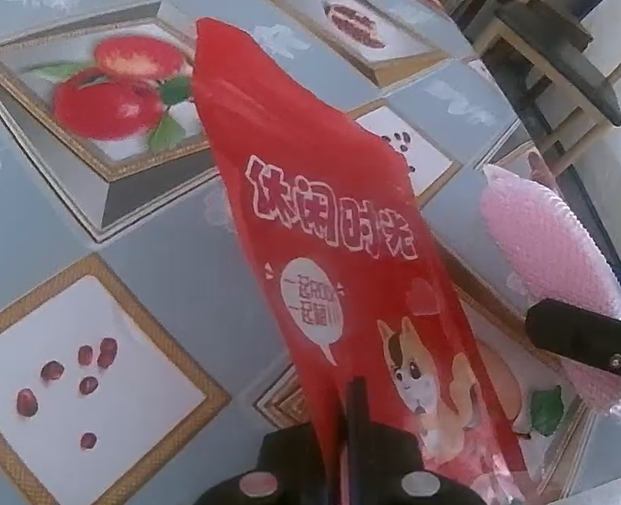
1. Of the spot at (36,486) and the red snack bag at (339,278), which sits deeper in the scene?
the red snack bag at (339,278)
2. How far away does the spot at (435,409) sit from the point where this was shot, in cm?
15.2 centimeters
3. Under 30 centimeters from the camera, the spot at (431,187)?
yes
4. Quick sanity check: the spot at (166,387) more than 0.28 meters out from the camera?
no
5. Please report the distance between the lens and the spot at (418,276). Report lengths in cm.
17.1 centimeters
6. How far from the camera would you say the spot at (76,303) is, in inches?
5.4 inches
